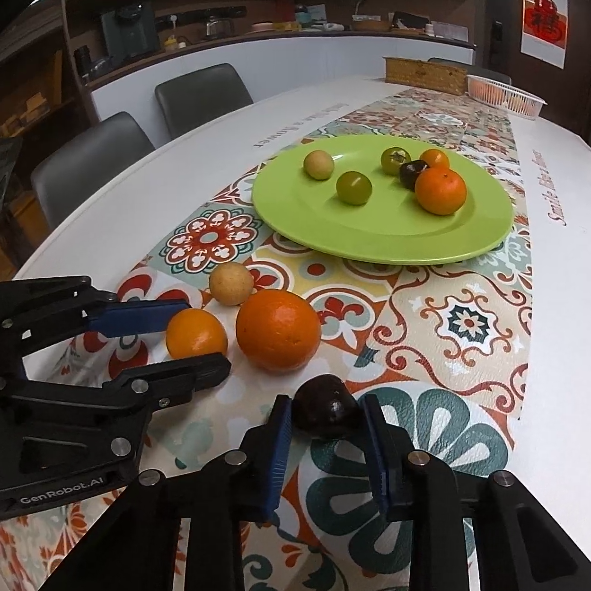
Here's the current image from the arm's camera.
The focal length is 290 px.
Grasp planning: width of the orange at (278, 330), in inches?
1.6 in.

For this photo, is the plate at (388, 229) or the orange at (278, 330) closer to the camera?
The orange.

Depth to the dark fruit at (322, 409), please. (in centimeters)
10.9 cm.

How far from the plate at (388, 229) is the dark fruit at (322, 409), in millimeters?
138 mm.

